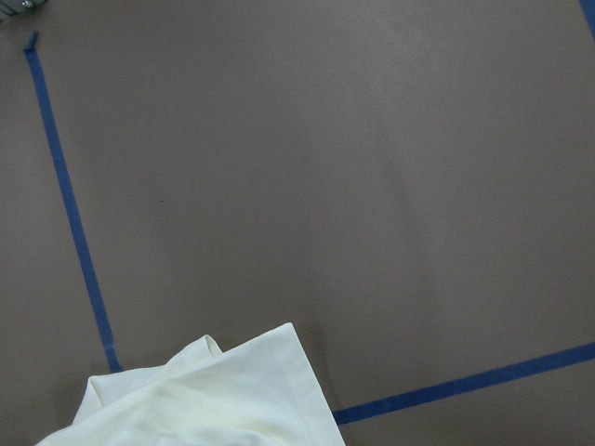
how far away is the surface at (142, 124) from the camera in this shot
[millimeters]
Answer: About 333 millimeters.
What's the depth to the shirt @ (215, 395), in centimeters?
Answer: 30.3 centimeters or so.
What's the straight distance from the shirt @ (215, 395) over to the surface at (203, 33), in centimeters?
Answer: Best guess: 26.8 centimeters.
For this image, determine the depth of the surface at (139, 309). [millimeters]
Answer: 326 millimeters, roughly.
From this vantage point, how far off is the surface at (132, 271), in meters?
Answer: 0.328 meters, roughly.
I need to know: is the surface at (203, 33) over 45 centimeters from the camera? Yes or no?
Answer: No.
